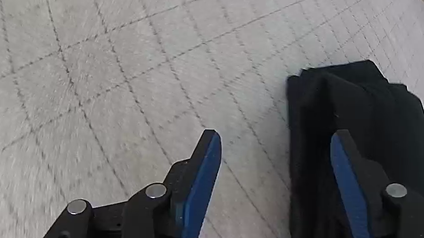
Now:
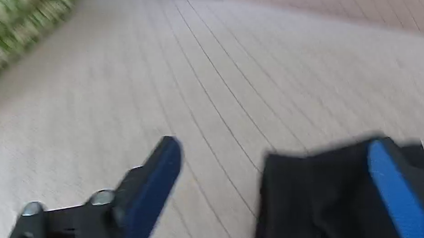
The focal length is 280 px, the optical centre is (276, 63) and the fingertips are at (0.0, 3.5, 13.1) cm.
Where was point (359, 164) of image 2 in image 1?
[375, 95]
